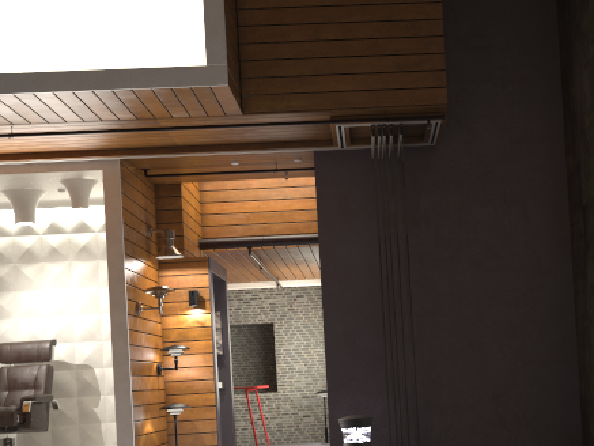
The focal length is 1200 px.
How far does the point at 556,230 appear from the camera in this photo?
10719 millimetres

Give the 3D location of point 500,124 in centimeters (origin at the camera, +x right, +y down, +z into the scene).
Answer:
(183, -89, 1087)

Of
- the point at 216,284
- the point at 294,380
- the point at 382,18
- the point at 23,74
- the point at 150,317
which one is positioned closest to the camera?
the point at 23,74

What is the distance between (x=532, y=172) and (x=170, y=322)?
13.2 feet

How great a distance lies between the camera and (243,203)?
13947mm

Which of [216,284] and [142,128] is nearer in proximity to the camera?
[142,128]

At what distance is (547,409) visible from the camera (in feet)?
34.5

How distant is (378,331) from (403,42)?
261cm

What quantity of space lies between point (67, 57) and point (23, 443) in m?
4.06

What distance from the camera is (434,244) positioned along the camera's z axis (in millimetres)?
10773

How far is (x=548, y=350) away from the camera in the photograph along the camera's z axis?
34.7ft

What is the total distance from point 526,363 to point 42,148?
4.55m

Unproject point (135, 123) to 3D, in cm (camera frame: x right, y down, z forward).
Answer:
(-124, -76, 976)

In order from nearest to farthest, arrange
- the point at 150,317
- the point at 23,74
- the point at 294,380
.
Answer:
the point at 23,74
the point at 150,317
the point at 294,380

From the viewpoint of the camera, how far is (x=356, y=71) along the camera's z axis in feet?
31.4

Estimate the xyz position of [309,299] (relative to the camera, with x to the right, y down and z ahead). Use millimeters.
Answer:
(202, 1277, 20209)

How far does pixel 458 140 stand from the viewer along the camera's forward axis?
10878mm

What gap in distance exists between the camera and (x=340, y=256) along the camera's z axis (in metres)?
10.8

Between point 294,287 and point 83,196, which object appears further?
point 294,287

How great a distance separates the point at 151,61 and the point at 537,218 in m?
3.59

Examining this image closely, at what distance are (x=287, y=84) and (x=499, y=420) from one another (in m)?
3.50

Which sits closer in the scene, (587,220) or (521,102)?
(587,220)

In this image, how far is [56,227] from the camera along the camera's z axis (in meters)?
12.5
